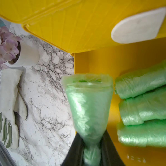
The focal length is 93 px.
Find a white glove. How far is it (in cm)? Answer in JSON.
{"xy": [9, 100], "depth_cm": 30.4}
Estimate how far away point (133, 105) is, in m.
0.14
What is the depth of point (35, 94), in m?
0.29
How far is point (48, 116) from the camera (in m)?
0.26
